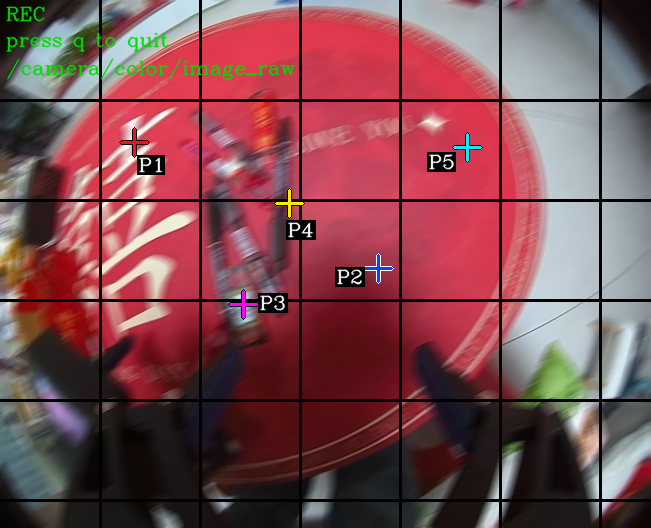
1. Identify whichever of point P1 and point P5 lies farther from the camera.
point P1
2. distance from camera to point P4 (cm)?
20.3
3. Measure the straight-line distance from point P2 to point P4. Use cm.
9.1
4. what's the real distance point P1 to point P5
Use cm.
39.3
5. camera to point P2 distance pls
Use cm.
19.7
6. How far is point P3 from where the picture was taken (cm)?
19.8
